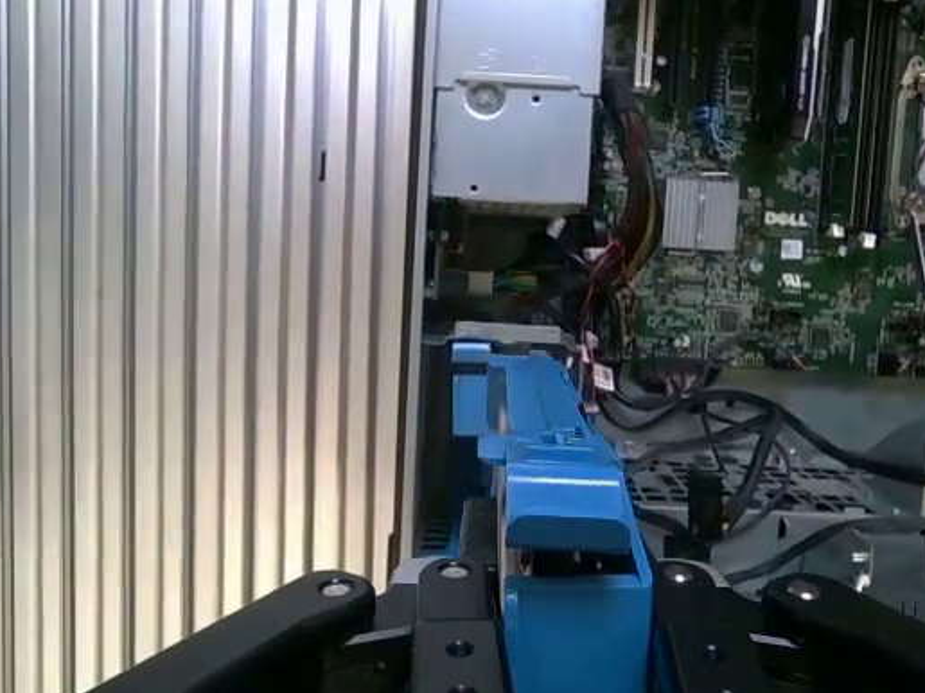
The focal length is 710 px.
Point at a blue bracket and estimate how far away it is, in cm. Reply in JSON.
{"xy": [579, 623], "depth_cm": 10.9}
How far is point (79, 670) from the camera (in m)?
0.472
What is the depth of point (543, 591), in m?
0.109
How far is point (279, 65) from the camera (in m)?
0.450
